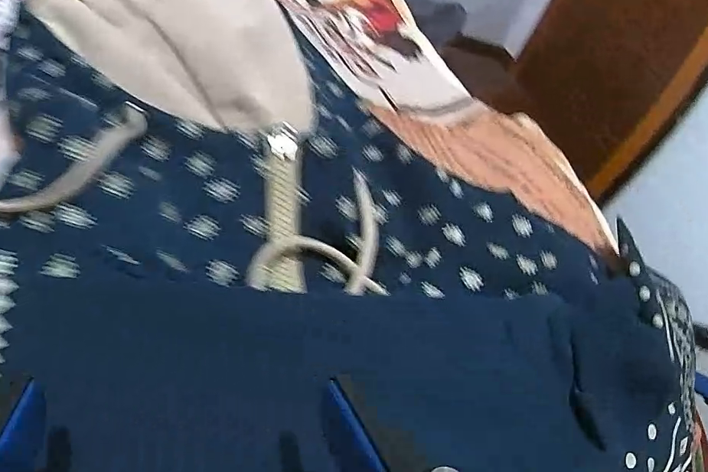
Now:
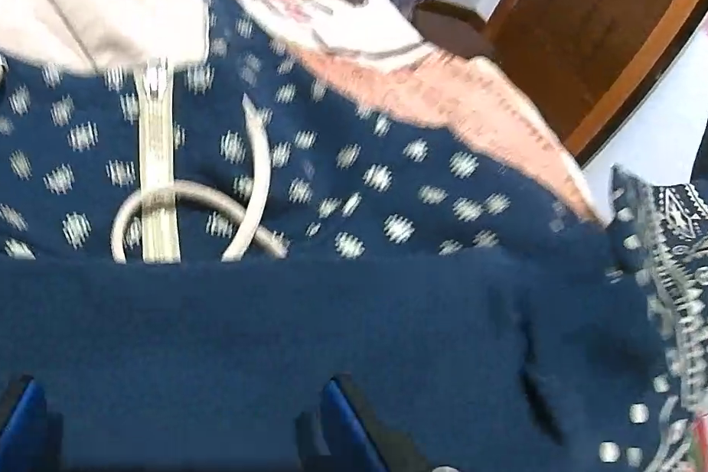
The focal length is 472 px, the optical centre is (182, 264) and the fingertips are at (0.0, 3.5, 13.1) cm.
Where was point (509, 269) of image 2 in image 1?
[556, 310]
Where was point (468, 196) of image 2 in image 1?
[526, 253]
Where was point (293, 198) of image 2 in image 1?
[389, 252]
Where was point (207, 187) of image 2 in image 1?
[326, 242]
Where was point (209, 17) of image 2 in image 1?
[312, 81]
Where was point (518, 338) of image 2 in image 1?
[565, 365]
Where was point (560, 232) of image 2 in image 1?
[598, 284]
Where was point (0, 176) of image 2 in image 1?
[156, 222]
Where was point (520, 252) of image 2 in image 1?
[566, 298]
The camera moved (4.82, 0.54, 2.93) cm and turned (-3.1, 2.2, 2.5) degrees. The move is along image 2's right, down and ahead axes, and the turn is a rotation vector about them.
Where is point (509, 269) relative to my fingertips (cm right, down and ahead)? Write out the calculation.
Match in image 1: (556, 310)
Lens distortion: too large to triangulate
Depth: about 15.0 cm
Right of the camera: about 12.6 cm
Down from the camera: about 0.2 cm
Offset = (right, down, depth) - fingertips = (12.6, 0.2, 15.0) - (0.0, 3.5, 13.1) = (12.6, -3.3, 1.9) cm
Is that point where the fingertips would close? no
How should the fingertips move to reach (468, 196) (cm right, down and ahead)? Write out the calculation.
Match in image 1: (526, 253)
Lens distortion: too large to triangulate
Depth: about 17.9 cm
Right of the camera: about 12.6 cm
Down from the camera: about -3.0 cm
Offset = (right, down, depth) - fingertips = (12.6, -3.0, 17.9) - (0.0, 3.5, 13.1) = (12.6, -6.5, 4.8) cm
Is that point where the fingertips would close? no
